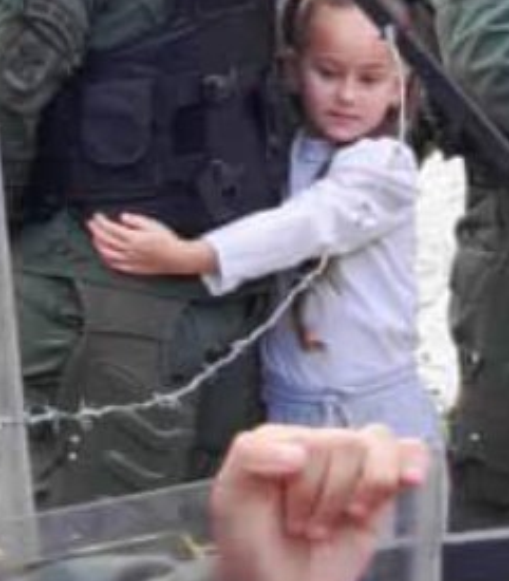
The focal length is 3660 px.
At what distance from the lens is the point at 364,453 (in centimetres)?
215

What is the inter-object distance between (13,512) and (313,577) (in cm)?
238

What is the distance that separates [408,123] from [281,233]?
1.73ft

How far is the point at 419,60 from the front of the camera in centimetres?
491

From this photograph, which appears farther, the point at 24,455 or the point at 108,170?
the point at 108,170

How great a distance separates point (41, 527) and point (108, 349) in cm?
318

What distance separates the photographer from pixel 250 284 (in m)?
5.55

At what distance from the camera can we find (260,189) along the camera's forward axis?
5561mm

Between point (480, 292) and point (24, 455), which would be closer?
point (24, 455)

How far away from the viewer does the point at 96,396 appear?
5.39m

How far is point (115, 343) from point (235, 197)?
0.97ft

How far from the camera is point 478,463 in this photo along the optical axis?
577 cm

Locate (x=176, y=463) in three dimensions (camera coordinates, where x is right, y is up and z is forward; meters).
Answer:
(-0.12, -0.26, 5.42)

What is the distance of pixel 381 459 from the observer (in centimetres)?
216

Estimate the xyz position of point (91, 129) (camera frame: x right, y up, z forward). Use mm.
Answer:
(-239, 236, 5379)

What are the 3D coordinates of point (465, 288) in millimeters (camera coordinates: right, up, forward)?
(334, 3, 5784)

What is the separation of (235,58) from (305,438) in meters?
3.34

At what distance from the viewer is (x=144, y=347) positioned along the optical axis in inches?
214

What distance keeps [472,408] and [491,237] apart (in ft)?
0.89

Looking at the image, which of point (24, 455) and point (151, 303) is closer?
point (24, 455)

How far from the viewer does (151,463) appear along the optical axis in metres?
5.40
